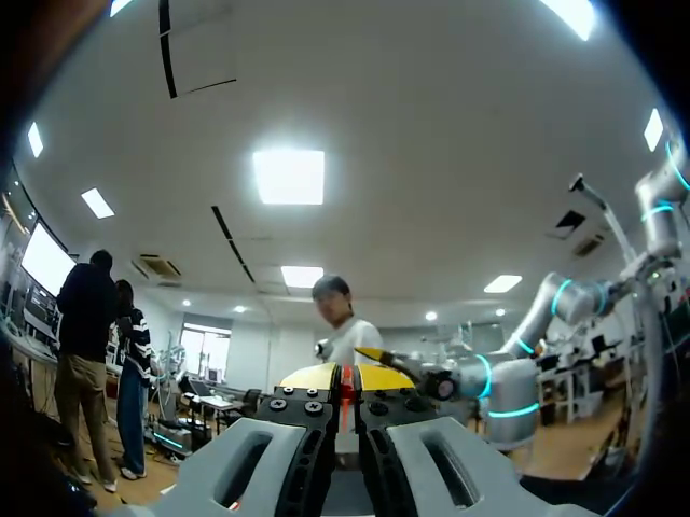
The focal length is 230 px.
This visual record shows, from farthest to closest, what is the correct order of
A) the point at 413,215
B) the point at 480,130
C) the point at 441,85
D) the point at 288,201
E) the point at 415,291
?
the point at 415,291 > the point at 413,215 > the point at 288,201 > the point at 480,130 > the point at 441,85

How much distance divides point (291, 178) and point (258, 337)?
411.4 centimetres

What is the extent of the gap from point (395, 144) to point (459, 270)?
2435 millimetres

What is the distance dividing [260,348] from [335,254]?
319.8 cm

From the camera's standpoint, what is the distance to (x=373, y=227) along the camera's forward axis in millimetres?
2459

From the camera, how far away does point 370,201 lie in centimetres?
212.0

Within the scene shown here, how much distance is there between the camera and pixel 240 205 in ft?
6.717

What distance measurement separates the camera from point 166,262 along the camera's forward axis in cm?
282.7

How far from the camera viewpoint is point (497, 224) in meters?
2.342

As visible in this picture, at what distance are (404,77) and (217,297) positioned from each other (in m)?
4.356

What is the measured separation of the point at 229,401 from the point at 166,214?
7.473 ft

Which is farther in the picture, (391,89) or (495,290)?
(495,290)

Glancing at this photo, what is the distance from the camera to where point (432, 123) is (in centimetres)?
138.4

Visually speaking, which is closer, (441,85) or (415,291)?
(441,85)

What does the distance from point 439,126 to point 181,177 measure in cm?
229.8

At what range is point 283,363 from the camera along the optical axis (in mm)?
4417

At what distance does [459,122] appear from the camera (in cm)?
134.0

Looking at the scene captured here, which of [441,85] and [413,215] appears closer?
[441,85]

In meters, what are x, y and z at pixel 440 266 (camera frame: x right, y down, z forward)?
(1.326, 0.005, 3.191)

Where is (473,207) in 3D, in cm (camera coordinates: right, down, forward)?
(132.0, -63.1, 213.6)

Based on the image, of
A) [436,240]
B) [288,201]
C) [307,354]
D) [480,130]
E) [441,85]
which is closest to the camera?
[441,85]

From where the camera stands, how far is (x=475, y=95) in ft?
3.639

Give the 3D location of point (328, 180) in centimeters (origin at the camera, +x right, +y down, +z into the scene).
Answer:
(-19.1, -74.6, 188.3)
